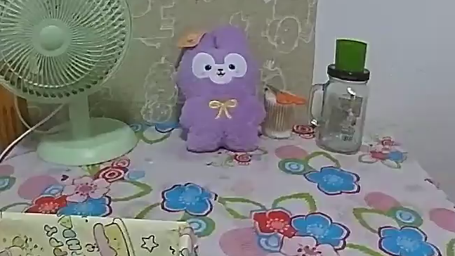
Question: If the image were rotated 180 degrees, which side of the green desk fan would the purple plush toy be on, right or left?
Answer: left

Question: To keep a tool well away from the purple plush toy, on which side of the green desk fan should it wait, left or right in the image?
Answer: left

